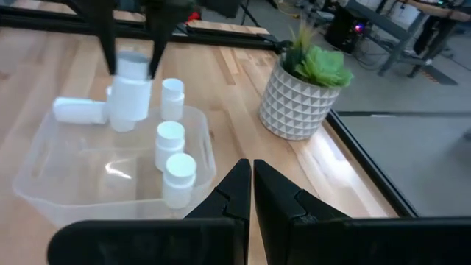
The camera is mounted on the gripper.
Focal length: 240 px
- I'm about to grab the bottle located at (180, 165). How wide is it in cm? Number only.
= 3.7
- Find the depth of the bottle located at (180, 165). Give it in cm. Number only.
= 28.5
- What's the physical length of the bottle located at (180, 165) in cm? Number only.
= 7.3
